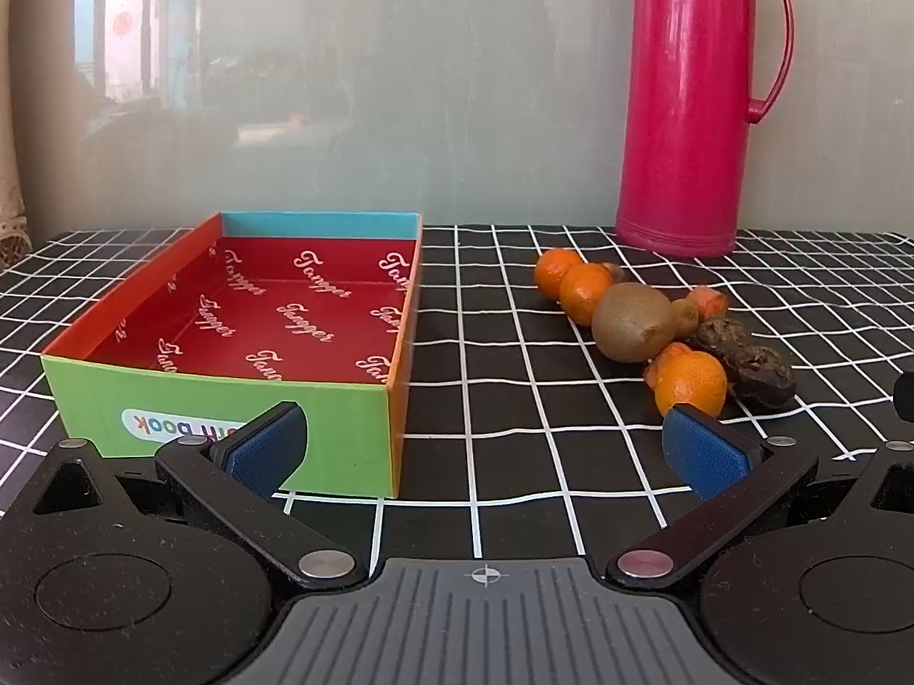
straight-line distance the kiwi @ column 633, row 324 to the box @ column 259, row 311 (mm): 255
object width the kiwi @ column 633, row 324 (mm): 49
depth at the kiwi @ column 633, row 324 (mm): 294
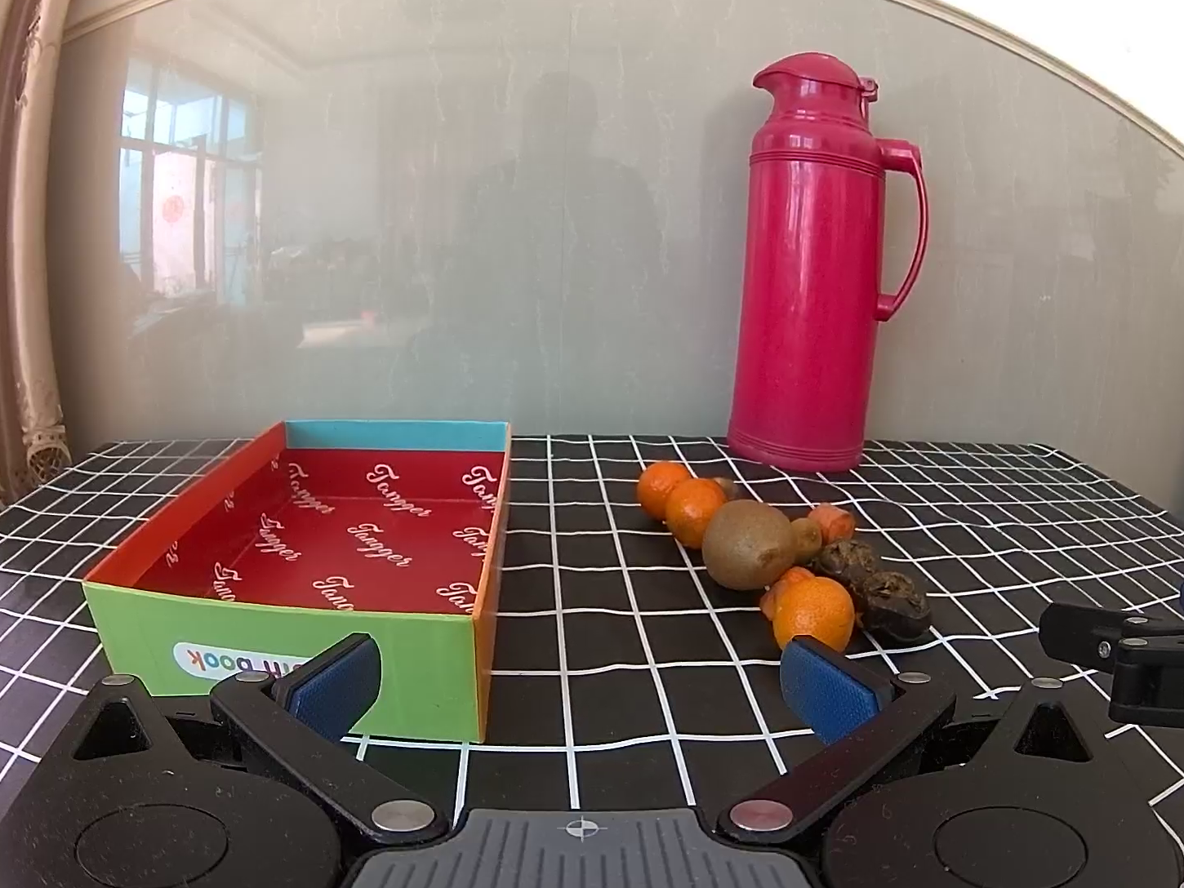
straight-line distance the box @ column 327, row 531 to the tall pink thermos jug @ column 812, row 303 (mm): 420
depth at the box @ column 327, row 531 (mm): 365
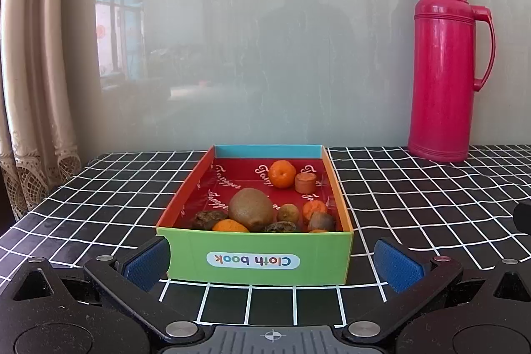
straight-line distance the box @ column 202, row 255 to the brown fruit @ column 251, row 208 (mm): 83
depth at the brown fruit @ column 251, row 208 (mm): 320
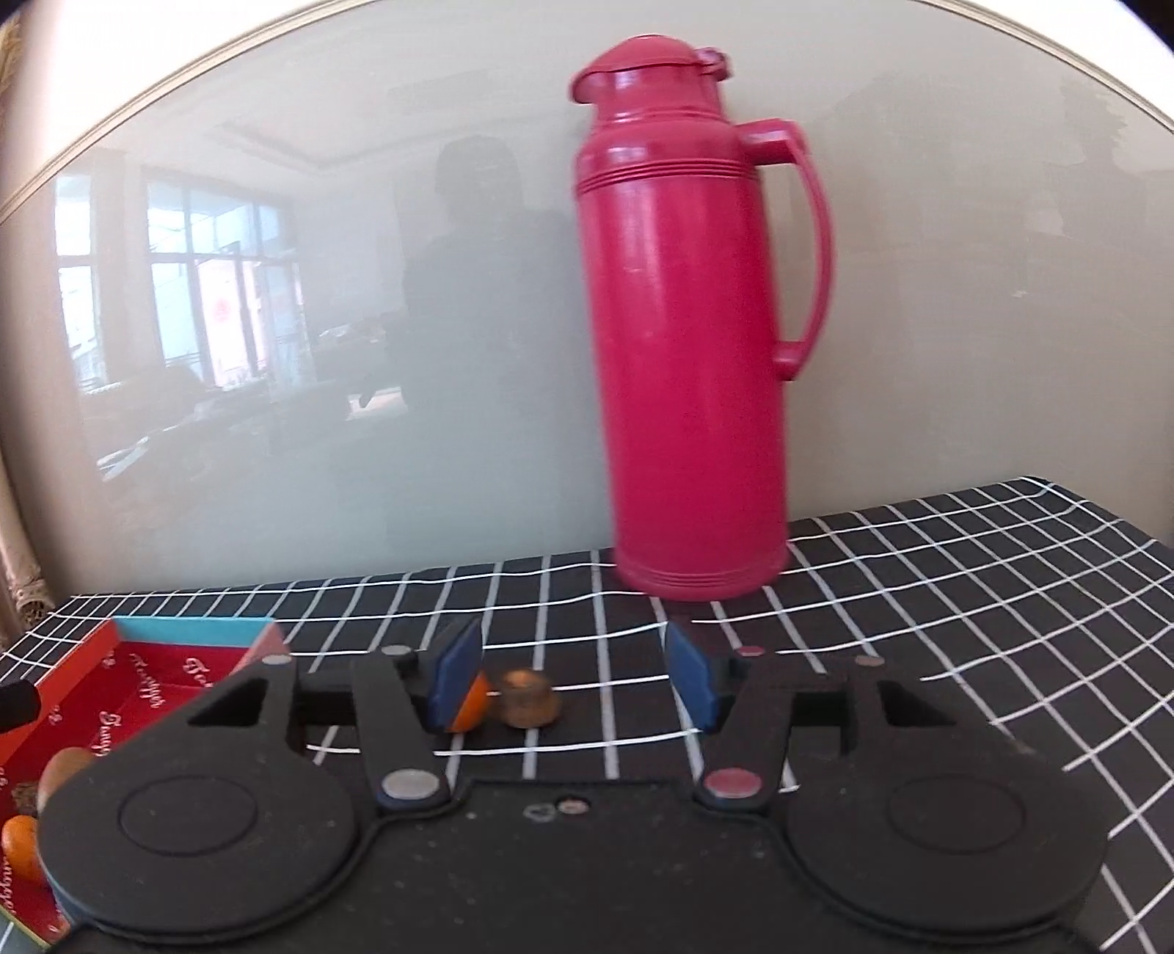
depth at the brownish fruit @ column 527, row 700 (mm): 260
